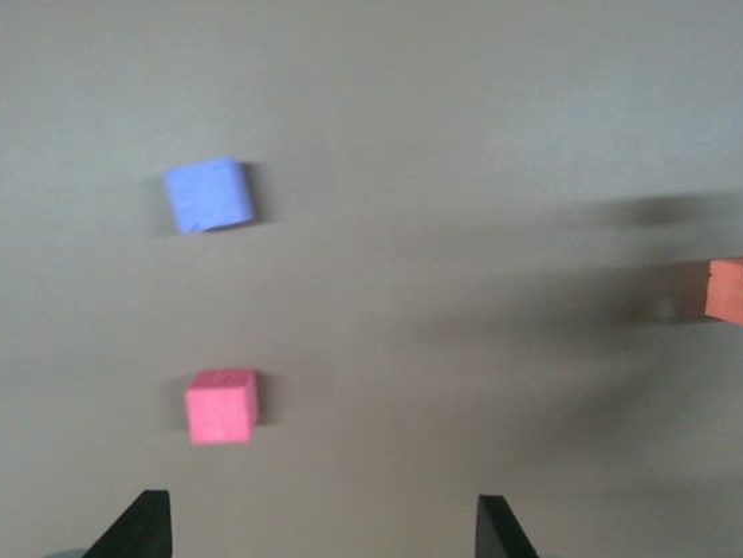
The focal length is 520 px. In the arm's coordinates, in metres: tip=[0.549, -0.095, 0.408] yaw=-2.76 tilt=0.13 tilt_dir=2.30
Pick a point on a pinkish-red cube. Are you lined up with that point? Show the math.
Pinkish-red cube: at (220, 395)
Where the gripper would land: (330, 306)
Offset right in the picture ≈ -0.112 m
Offset up in the picture ≈ -0.079 m
Picture right, in the arm's axes = (cos(yaw), sin(yaw)) = (cos(-2.76), sin(-2.76)) = (-0.928, -0.372)
Picture up, in the arm's axes = (-sin(yaw), cos(yaw)) = (0.372, -0.928)
Move = offset right × picture right + offset up × picture up = -0.112 × (-0.928, -0.372) + (-0.079) × (0.372, -0.928) = (0.075, 0.115) m
Goal = tip + move = (0.549, -0.095) + (0.075, 0.115) = (0.624, 0.020) m
Distance to move = √(0.075² + 0.115²) = 0.137 m
Lined up (within 0.02 m)? 0.137 ≥ 0.02, so no
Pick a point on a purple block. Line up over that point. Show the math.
Purple block: at (208, 191)
Where the gripper would land: (330, 306)
Offset right in the picture ≈ -0.108 m
Offset up in the picture ≈ 0.121 m
Picture right, in the arm's axes = (cos(yaw), sin(yaw)) = (cos(-2.76), sin(-2.76)) = (-0.928, -0.372)
Picture up, in the arm's axes = (-sin(yaw), cos(yaw)) = (0.372, -0.928)
Move = offset right × picture right + offset up × picture up = -0.108 × (-0.928, -0.372) + 0.121 × (0.372, -0.928) = (0.145, -0.072) m
Goal = tip + move = (0.549, -0.095) + (0.145, -0.072) = (0.694, -0.167) m
Distance to move = √(0.145² + (-0.072)²) = 0.162 m
Lined up before the move (within 0.02 m)? 0.162 ≥ 0.02, so no
